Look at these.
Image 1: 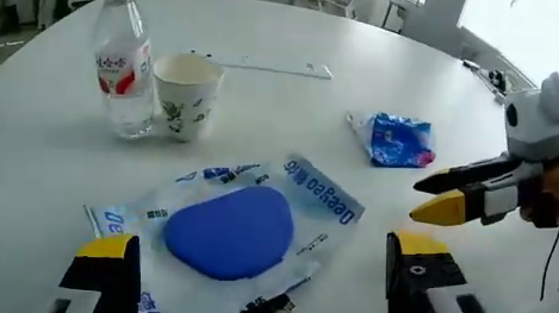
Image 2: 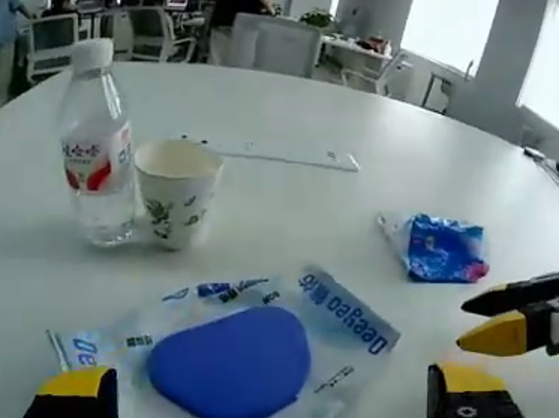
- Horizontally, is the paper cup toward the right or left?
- left
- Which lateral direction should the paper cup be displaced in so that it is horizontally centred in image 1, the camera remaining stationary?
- right
